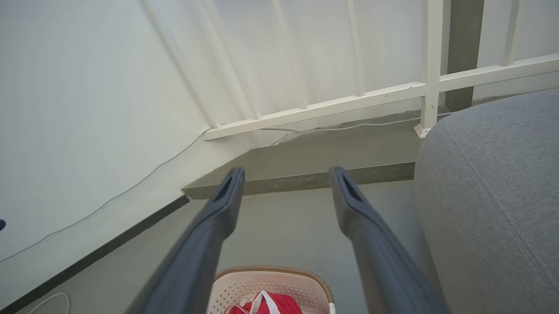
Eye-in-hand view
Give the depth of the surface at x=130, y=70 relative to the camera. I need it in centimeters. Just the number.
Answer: 72.1
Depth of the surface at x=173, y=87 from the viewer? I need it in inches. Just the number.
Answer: 31.8
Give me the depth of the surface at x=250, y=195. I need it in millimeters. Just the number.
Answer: 884
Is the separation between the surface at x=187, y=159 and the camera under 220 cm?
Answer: yes
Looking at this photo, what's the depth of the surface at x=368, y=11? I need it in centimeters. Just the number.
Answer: 63.4
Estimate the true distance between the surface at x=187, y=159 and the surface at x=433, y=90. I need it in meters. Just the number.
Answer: 0.942
